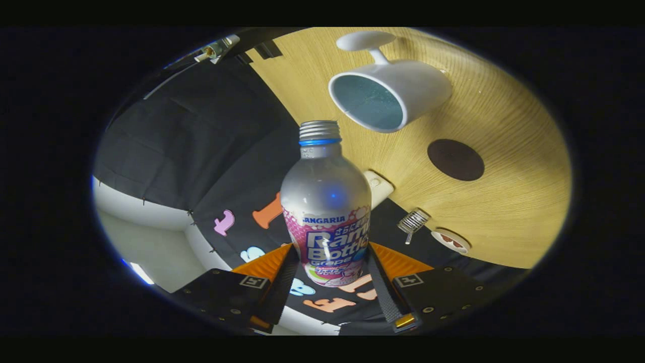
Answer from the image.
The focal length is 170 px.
estimated width of the bottle seen at (325, 193):
2.2 inches
sensor-to-bottle seen at (325, 193) distance:
3.5 inches
